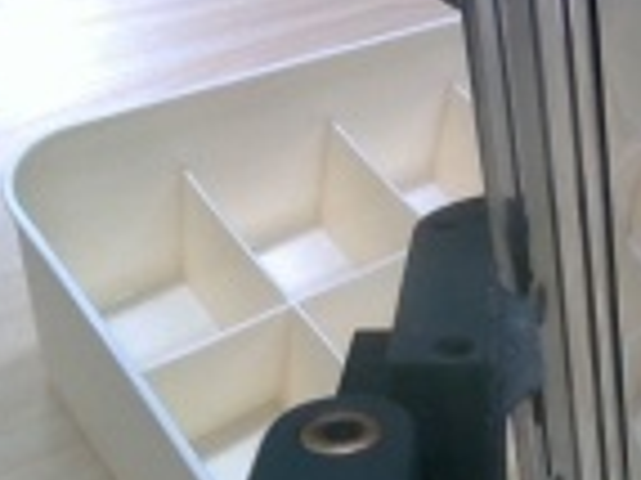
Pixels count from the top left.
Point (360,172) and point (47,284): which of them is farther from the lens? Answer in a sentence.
Ranking point (360,172) and point (47,284) by depth, the farther comes out as point (360,172).
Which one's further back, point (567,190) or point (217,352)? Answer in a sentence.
Given point (567,190) and point (217,352), the farther one from the lens is point (217,352).
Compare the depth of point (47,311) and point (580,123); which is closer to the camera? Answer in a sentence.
Between point (47,311) and point (580,123), the one more in the foreground is point (580,123).
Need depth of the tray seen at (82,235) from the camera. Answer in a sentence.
The tray seen at (82,235) appears at a camera distance of 31.3 centimeters.
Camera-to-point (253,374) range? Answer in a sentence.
From the viewpoint of this photo, point (253,374) is 29.6 centimeters away.
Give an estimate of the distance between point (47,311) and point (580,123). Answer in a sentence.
The distance separating point (47,311) and point (580,123) is roughly 22.5 centimeters.
